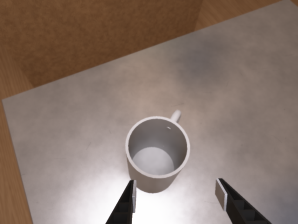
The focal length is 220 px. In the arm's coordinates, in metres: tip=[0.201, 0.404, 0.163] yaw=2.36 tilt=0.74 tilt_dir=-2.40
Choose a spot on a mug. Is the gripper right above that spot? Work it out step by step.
Mug: at (156, 152)
Where the gripper would land, going straight down: (157, 207)
Error right in the image ≈ 0.001 m
Error up in the image ≈ 0.078 m
Image right, in the arm's axes = (cos(yaw), sin(yaw)) = (cos(2.36), sin(2.36)) = (-0.710, 0.704)
Image up, in the arm's axes = (-sin(yaw), cos(yaw)) = (-0.704, -0.710)
Move = error right × image right + error up × image up = 0.001 × (-0.710, 0.704) + 0.078 × (-0.704, -0.710) = (-0.056, -0.055) m
Goal = tip + move = (0.201, 0.404) + (-0.056, -0.055) = (0.145, 0.349) m
Length of the move = √((-0.056)² + (-0.055)²) = 0.078 m
Lined up (within 0.02 m)? 0.078 ≥ 0.02, so no
